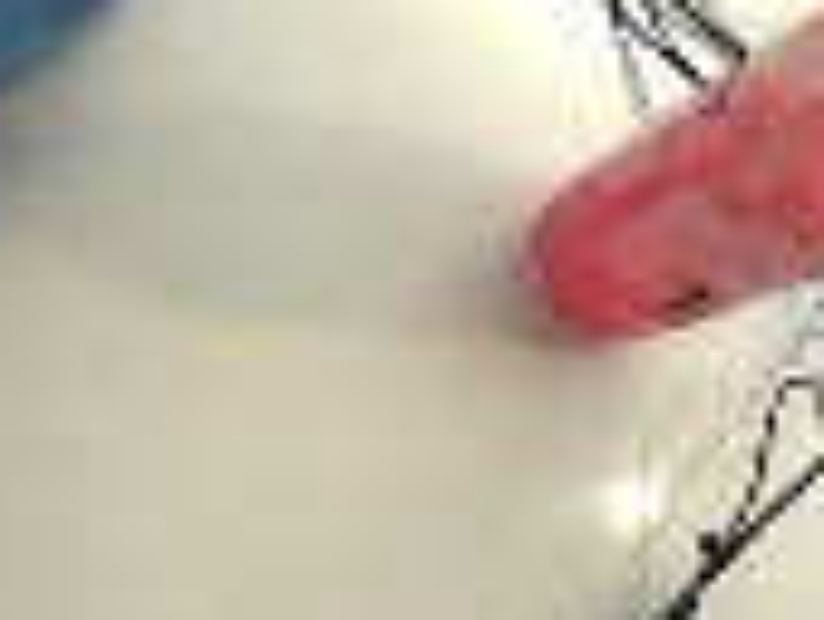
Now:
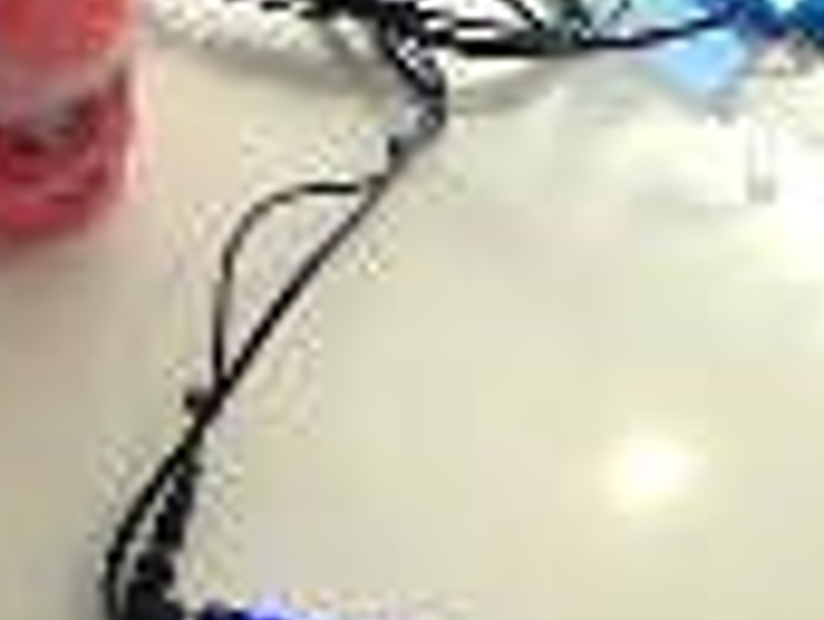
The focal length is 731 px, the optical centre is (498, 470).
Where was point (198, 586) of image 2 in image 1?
out of view
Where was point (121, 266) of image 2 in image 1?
[632, 378]
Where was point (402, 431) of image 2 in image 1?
[780, 580]
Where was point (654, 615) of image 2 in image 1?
out of view
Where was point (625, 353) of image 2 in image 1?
out of view
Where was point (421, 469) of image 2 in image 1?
[784, 614]
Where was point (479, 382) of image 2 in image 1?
out of view
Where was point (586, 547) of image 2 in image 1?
out of view
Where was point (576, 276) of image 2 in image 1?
out of view
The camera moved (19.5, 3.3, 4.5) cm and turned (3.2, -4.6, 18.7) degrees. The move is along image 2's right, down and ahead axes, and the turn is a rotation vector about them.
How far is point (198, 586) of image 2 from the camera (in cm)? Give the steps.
Match in image 1: out of view, so can't triangulate
Depth ≈ 21.3 cm
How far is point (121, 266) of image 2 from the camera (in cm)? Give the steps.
Match in image 1: (632, 378)
Lens distortion: too large to triangulate
Depth ≈ 23.4 cm
